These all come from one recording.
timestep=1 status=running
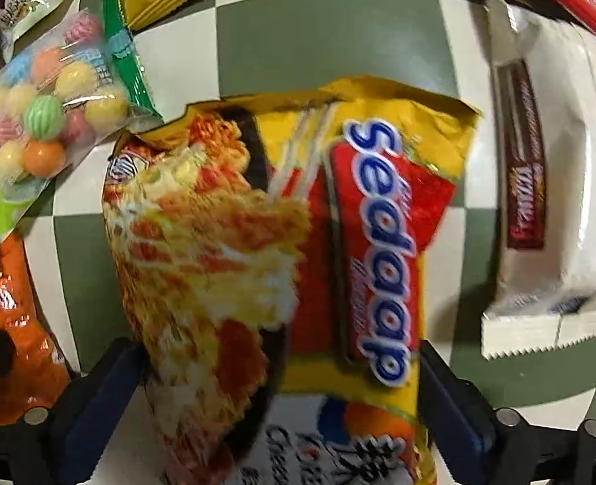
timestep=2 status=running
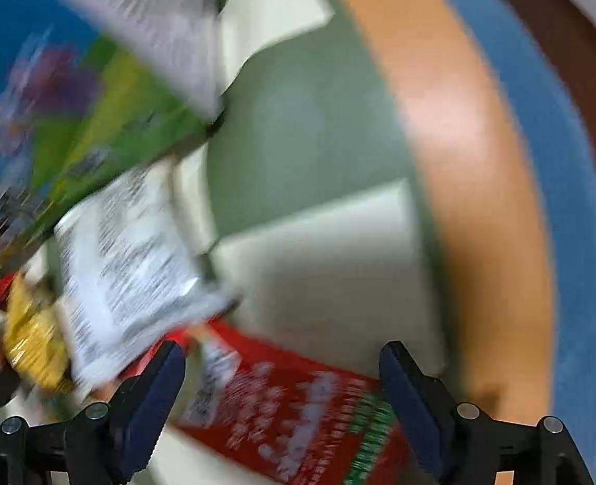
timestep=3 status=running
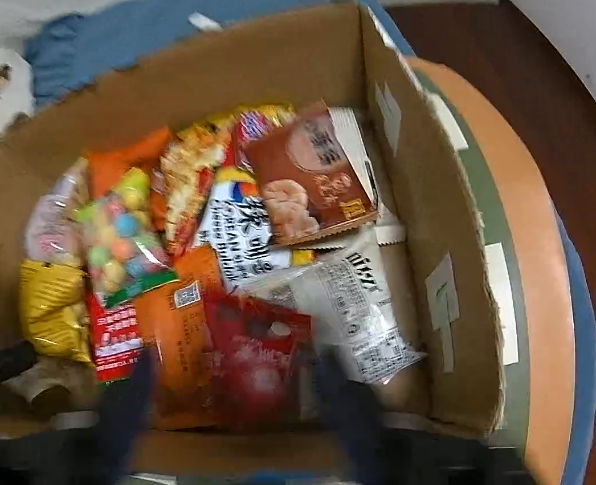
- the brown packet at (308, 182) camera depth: 21.0 cm
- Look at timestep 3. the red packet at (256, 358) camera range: 19.4 cm
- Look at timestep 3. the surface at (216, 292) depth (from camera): 21.1 cm
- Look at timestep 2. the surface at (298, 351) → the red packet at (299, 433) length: 2.9 cm
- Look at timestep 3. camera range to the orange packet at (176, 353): 20.4 cm
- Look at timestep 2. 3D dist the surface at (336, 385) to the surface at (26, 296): 18.9 cm
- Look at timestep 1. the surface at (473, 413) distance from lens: 7.0 cm
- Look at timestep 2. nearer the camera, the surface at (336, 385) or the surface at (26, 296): The surface at (336, 385)
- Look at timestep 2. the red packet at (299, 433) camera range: 9.3 cm
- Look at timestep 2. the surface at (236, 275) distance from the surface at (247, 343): 2.5 cm
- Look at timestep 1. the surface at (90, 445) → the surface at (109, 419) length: 1.1 cm
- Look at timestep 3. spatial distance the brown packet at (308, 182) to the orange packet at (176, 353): 13.3 cm
